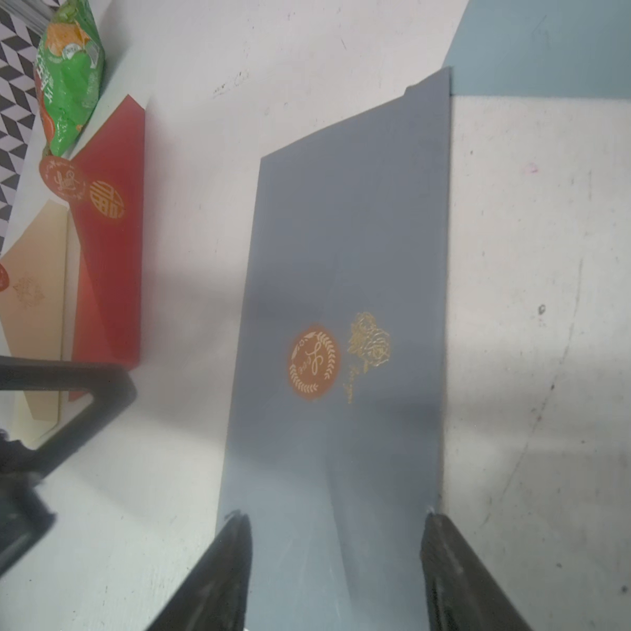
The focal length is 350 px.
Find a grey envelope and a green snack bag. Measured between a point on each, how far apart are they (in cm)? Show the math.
Grey envelope: at (332, 465), depth ~ 13.9 cm
Green snack bag: at (69, 51), depth ~ 34.9 cm
Difference across the image ~ 39.8 cm
Depth difference = 34.9 - 13.9 = 21.0 cm
Straight-line distance = sqrt(difference across the image**2 + depth difference**2) = sqrt(39.8**2 + 21.0**2) = 45.0 cm
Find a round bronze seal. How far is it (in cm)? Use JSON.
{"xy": [315, 358], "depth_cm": 15.2}
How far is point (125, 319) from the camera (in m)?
0.237
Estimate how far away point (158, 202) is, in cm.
26.4
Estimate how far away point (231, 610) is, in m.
0.077
